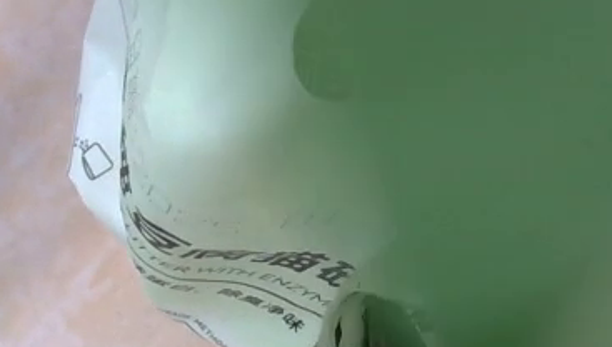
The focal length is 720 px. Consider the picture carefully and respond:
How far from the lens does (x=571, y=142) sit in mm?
273

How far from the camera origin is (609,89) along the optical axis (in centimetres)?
28.1

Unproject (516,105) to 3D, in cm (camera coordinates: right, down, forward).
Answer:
(8.6, -2.8, 28.9)

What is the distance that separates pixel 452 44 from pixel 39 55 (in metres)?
0.24

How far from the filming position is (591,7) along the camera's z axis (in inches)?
12.08

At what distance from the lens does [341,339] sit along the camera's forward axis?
11.6 centimetres

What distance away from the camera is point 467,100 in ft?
0.96

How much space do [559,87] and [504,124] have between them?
0.03 metres

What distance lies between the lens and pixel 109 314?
1.047 ft

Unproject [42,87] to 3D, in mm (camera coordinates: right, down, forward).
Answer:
(-140, -45, 410)

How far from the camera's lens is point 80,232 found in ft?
1.14

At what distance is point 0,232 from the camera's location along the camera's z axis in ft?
1.20

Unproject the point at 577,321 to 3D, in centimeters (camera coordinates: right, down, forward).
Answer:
(9.5, 5.2, 24.1)

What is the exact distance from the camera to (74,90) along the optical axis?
0.40 m
